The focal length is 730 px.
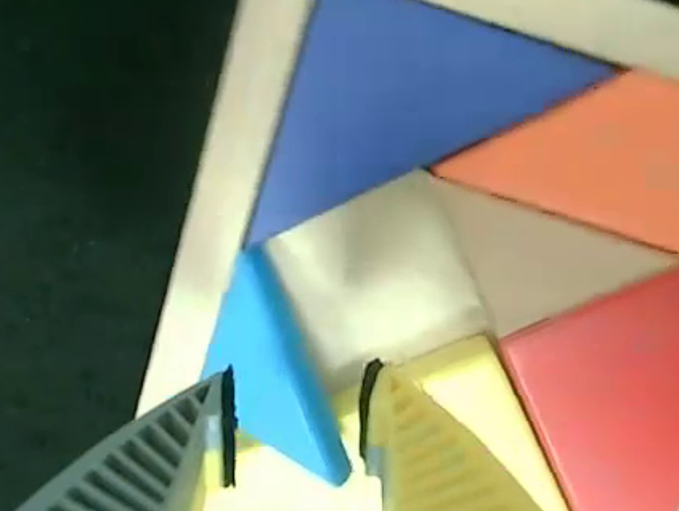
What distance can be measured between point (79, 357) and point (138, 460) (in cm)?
5.5

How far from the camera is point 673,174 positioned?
0.441 ft

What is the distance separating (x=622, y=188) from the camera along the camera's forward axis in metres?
0.135

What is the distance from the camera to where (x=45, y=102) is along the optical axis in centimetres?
13.0

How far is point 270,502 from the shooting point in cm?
15.9

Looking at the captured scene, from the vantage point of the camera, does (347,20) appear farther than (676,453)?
No

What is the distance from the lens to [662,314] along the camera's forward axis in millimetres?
145

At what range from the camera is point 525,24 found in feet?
0.411

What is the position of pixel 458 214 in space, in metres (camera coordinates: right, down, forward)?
(0.022, -0.007, 0.138)

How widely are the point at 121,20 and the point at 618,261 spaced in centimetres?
10.0

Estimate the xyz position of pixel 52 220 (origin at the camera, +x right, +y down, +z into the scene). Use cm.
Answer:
(-5.6, -0.7, 13.8)

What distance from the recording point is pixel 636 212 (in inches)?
5.41

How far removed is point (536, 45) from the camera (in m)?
0.126

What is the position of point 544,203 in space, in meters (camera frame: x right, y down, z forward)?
(0.037, -0.009, 0.137)

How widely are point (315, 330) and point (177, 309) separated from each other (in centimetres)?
2.8

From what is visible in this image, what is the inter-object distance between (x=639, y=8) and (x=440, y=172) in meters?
0.040

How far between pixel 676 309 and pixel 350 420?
0.065m

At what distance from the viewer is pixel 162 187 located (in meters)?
0.136

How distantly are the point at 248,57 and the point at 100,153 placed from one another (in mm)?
33
